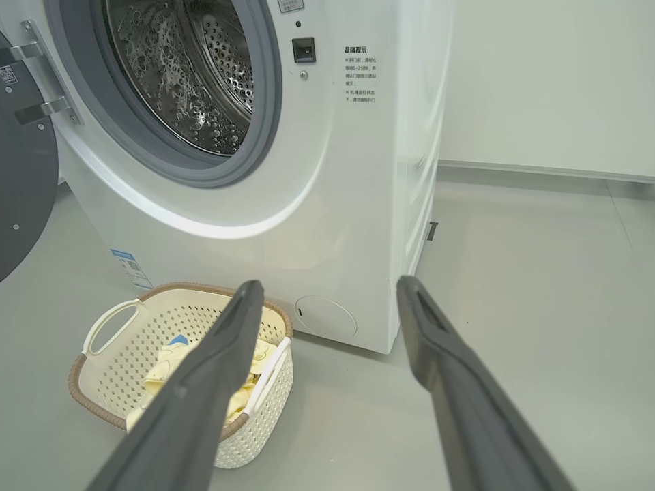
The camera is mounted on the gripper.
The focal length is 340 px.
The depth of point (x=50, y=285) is 82.6 cm.
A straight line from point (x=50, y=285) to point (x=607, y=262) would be 128.4 cm long.
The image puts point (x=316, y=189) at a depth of 39.4 cm.
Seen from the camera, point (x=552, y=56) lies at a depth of 73.1 cm.
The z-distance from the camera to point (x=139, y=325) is 55.1 cm.
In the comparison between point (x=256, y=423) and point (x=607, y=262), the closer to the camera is point (x=256, y=423).
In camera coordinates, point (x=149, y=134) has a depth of 51.1 cm.
